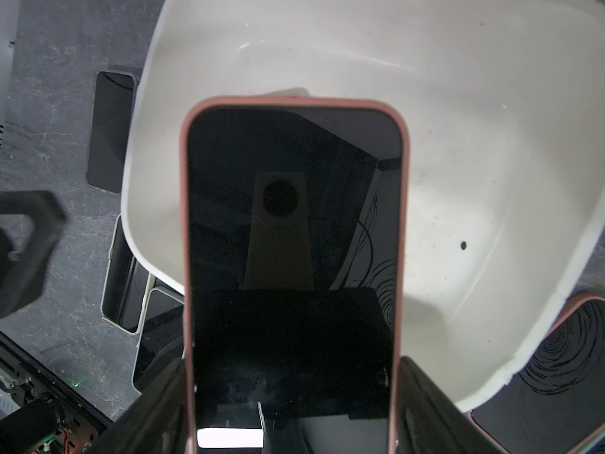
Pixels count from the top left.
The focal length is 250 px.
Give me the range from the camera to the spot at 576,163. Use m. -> 0.168 m.
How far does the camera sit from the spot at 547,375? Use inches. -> 9.1 in.
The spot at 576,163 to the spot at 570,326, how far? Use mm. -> 140 mm.
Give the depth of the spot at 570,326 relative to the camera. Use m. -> 0.226 m.
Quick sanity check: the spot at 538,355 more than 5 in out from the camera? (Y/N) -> Y.
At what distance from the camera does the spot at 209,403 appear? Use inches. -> 3.6 in.
